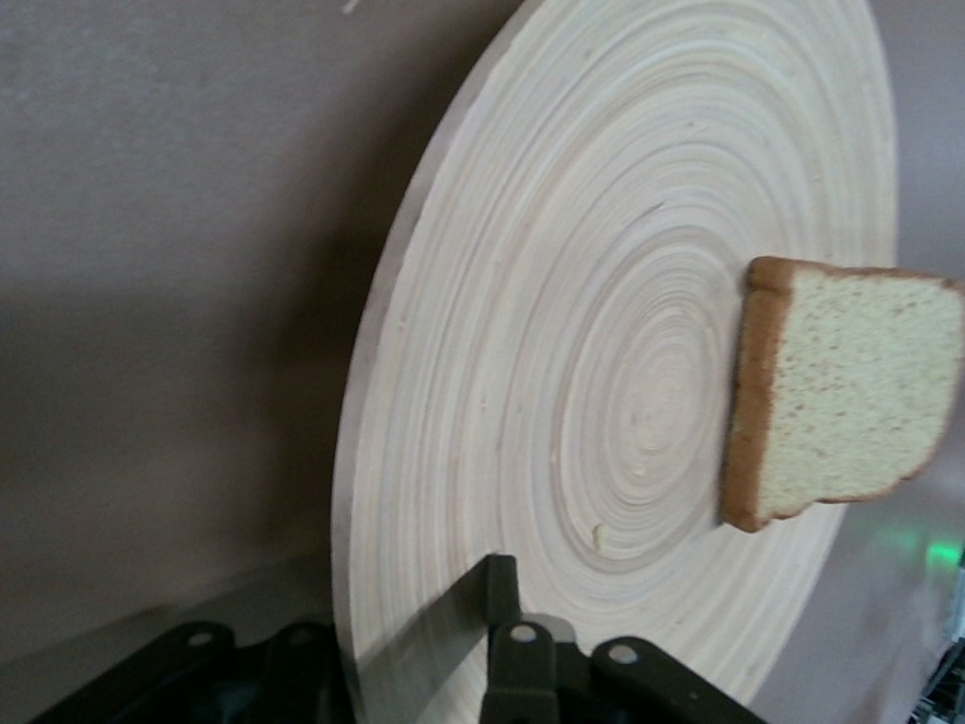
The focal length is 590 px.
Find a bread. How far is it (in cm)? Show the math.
Pixel: (852, 353)
Endpoints: (832, 501), (862, 269)
Span in the image = √((862 - 832)² + (501 - 269)²) = 234 px
Real span ≈ 10.3 cm
Distance = focal length × real span / span in the image = 590 × 10.3 / 234 = 26.0 cm
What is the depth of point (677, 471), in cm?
23.3
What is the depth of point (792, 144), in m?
0.22
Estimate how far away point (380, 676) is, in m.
0.12
